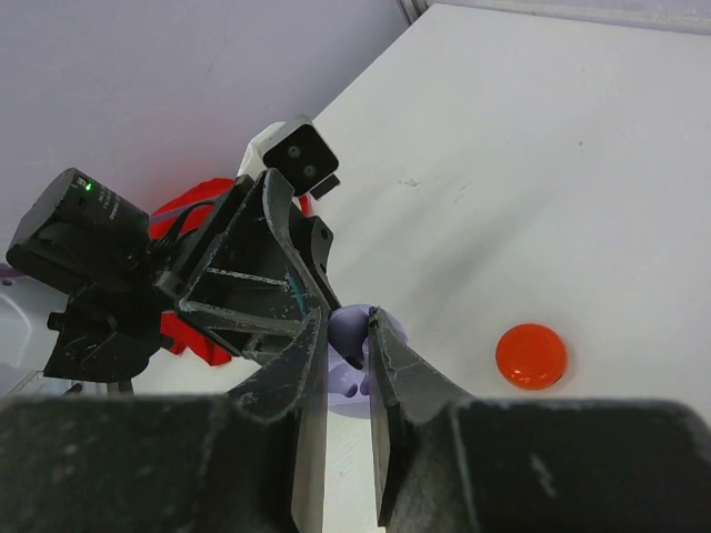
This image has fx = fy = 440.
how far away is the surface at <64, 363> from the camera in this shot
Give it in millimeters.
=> ~295 millimeters
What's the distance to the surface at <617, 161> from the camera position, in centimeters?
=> ~37.2 centimeters
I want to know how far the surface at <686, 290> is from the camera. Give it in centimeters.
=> ~29.6 centimeters
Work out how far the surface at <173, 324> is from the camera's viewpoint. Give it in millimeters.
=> ~530 millimeters
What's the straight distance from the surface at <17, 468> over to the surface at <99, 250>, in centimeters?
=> ~26.1 centimeters
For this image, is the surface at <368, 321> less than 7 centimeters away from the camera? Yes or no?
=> no
